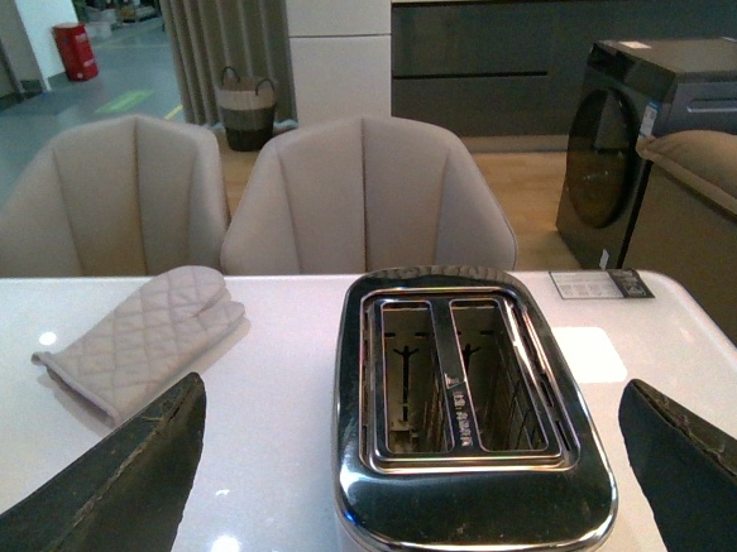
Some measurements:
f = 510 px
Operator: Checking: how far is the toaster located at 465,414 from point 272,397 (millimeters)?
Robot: Estimated: 321 mm.
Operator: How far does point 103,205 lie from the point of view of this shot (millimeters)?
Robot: Looks like 961 mm.
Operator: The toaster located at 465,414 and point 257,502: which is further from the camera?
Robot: Point 257,502 is more distant.
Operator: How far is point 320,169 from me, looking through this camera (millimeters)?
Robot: About 889 mm.
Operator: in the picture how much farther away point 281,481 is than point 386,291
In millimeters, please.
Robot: Point 281,481 is farther by 73 mm.
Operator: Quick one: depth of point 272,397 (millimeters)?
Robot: The camera is 567 mm from point 272,397.
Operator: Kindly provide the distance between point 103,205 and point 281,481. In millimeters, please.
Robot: I'd say 725 mm.
